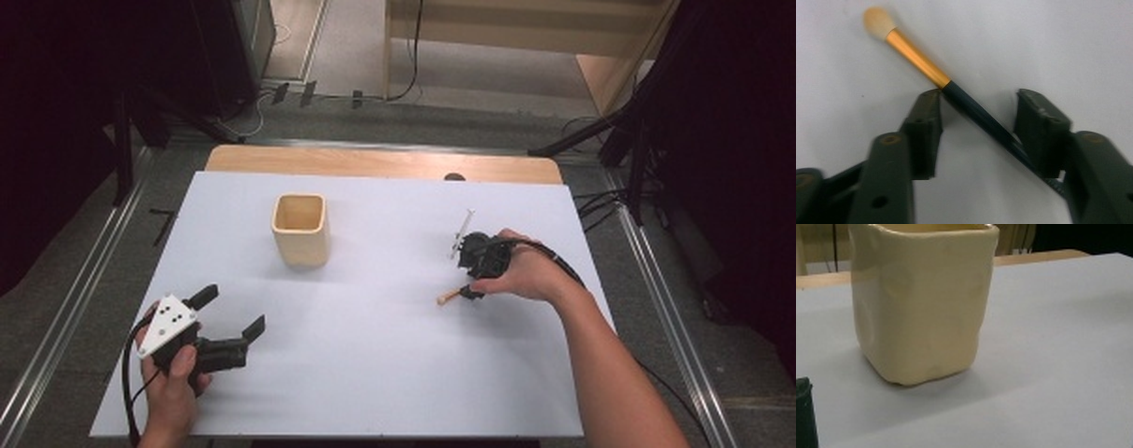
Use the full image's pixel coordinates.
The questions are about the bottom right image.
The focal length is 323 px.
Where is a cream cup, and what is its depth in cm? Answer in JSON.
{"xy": [923, 289], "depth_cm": 19.6}
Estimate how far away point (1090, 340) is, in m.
0.339
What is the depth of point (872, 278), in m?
0.203
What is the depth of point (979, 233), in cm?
19.5
